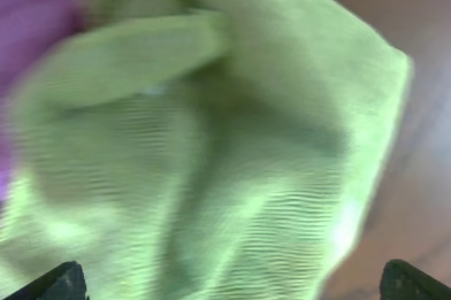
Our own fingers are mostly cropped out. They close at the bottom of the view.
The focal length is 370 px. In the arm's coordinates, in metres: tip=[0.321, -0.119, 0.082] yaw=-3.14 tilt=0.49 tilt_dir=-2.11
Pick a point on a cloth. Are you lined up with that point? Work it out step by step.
Cloth: at (204, 116)
Where the gripper would land: (195, 244)
Error right in the image ≈ 0.005 m
Error up in the image ≈ 0.048 m
Image right, in the arm's axes = (cos(yaw), sin(yaw)) = (cos(-3.14), sin(-3.14)) = (-1.000, -0.002)
Image up, in the arm's axes = (-sin(yaw), cos(yaw)) = (0.002, -1.000)
Move = error right × image right + error up × image up = 0.005 × (-1.000, -0.002) + 0.048 × (0.002, -1.000) = (-0.005, -0.048) m
New position = tip + move = (0.321, -0.119) + (-0.005, -0.048) = (0.316, -0.167) m
Length of the move = √((-0.005)² + (-0.048)²) = 0.048 m
Lined up (within 0.02 m)? 0.048 ≥ 0.02, so no
